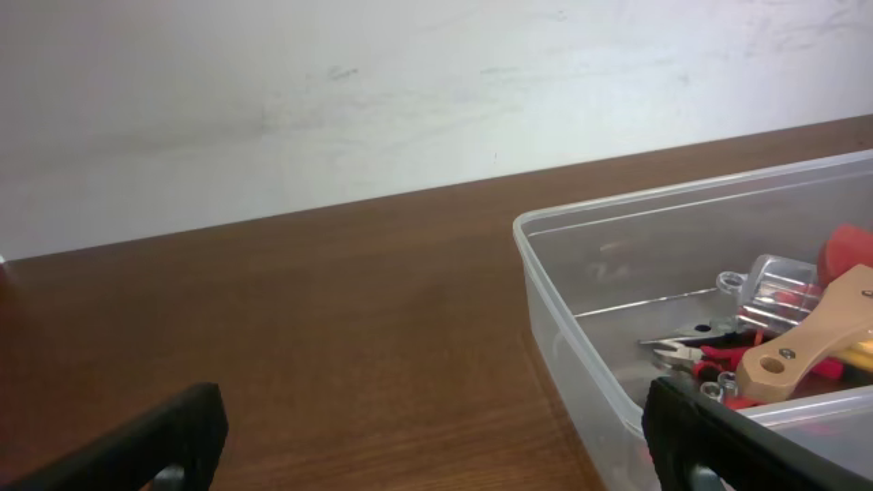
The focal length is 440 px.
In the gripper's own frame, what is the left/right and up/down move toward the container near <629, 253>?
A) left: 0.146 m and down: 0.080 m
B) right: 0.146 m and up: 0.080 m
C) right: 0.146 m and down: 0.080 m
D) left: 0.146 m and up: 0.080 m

C) right: 0.146 m and down: 0.080 m

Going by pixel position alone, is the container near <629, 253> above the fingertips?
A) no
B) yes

B) yes

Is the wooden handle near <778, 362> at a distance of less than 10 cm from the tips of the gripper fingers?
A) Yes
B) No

B) No

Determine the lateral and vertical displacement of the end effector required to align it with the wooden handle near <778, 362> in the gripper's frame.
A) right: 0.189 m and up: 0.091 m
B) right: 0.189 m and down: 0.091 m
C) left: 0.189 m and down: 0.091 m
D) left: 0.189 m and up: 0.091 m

B) right: 0.189 m and down: 0.091 m

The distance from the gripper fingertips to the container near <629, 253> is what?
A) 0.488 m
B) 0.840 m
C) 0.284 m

C) 0.284 m

